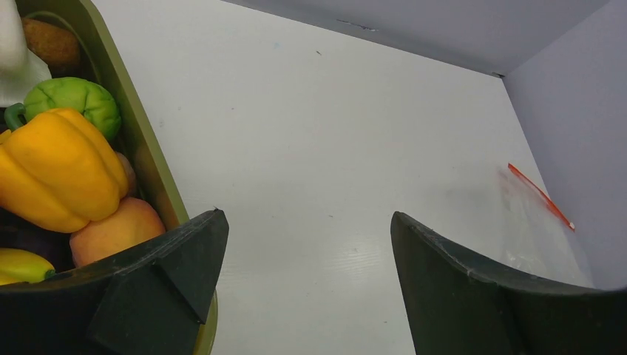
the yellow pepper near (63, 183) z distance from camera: 21.0 centimeters
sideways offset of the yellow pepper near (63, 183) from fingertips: left 16.4 centimeters
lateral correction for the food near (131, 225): left 14.3 centimeters
